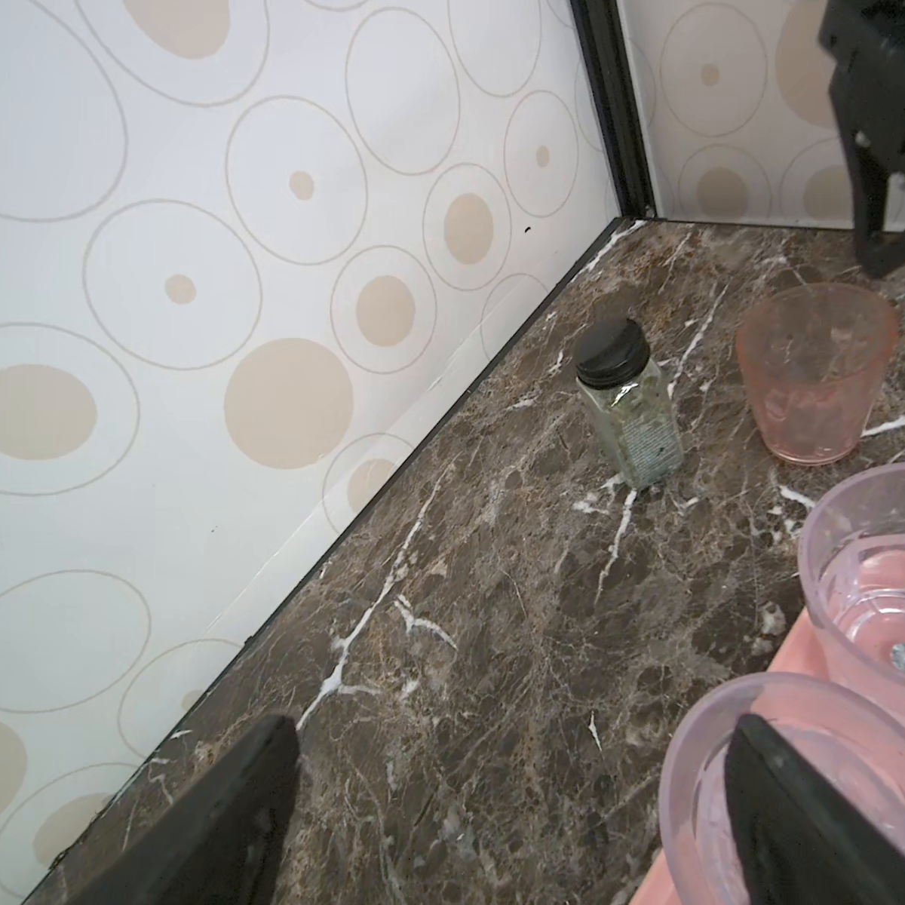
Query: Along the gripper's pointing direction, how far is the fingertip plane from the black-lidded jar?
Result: That'd be 8.4in.
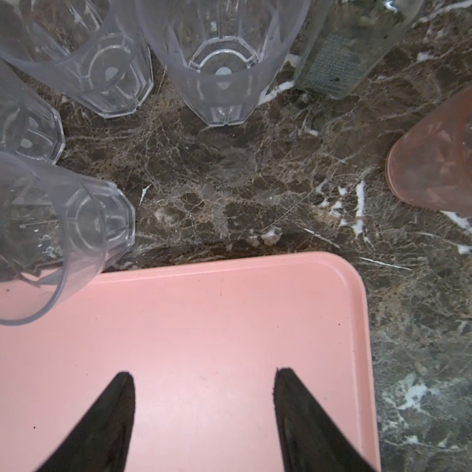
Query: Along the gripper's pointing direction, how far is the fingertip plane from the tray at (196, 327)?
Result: That'd be 4.0in.
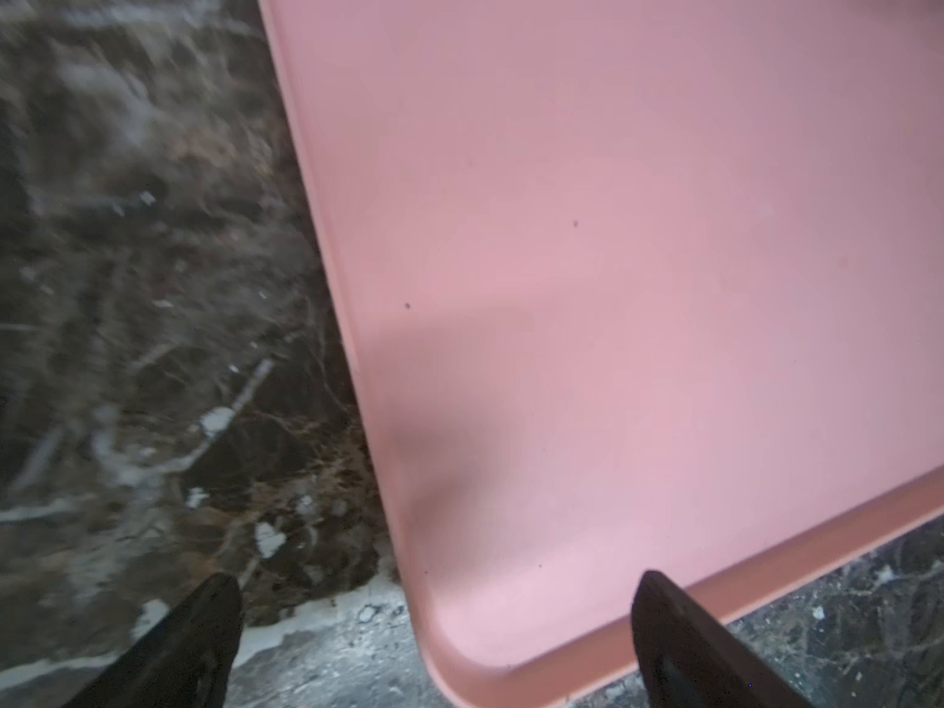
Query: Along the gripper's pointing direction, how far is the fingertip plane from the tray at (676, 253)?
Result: That'd be 4.1in.
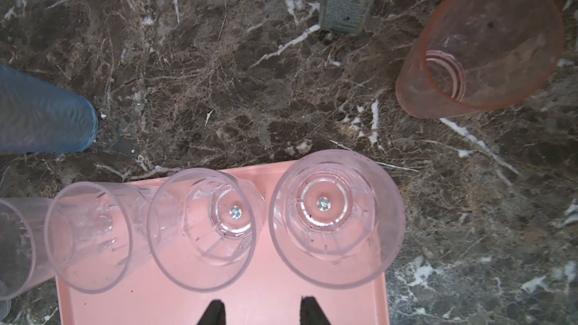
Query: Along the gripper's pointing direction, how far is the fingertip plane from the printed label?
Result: That'd be 6.3in.
